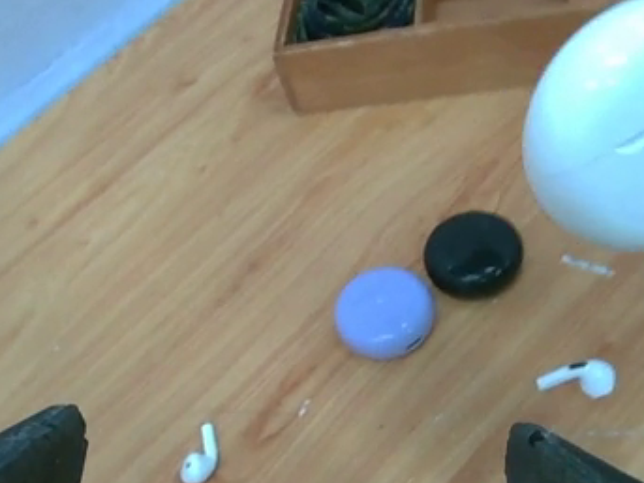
What camera-frame translation would place the small white earbud near (199, 467) exactly where the black disc near (475, 249) is (left/right, up/down, forward/back)?
(a) left: 0.135 m, then up: 0.106 m, then forward: 0.009 m
(b) left: 0.135 m, then down: 0.106 m, then forward: 0.009 m
(c) right: 0.135 m, then down: 0.106 m, then forward: 0.009 m
(d) right: 0.135 m, then up: 0.106 m, then forward: 0.009 m
d
For grasp planning: is the width of the black disc more than 0.02 m?
(a) Yes
(b) No
a
